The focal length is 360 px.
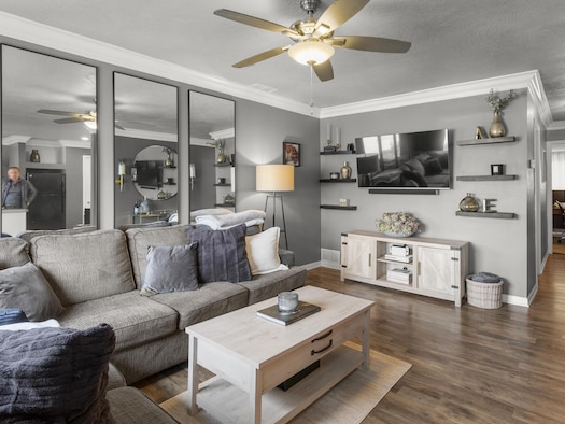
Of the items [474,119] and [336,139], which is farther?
[336,139]

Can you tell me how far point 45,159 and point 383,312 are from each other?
3.26 m

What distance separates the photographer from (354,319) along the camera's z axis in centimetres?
229

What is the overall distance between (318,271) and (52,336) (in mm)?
4597

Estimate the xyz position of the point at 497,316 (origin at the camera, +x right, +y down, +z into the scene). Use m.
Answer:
(2.09, 1.02, 3.36)

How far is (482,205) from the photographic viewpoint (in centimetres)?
391

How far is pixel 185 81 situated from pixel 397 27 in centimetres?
214

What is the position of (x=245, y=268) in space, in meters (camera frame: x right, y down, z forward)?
(-0.31, 0.49, 3.13)

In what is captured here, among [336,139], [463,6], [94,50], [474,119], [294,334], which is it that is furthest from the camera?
[336,139]

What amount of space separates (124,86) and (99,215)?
1.16 m

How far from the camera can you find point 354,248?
4.60m

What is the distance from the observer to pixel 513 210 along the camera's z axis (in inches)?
145

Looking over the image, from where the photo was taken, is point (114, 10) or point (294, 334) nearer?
point (294, 334)

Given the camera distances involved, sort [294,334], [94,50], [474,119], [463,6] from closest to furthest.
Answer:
[294,334] < [463,6] < [94,50] < [474,119]

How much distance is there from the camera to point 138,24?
269 centimetres

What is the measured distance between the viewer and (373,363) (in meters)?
2.51

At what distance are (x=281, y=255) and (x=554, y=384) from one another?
2367 mm

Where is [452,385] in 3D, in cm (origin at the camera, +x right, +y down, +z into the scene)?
(108, 110, 222)

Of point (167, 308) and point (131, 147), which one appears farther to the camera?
point (131, 147)

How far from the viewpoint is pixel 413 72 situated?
359 cm

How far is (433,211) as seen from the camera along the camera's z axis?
4.34m

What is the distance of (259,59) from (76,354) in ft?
7.10

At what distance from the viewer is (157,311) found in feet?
7.78
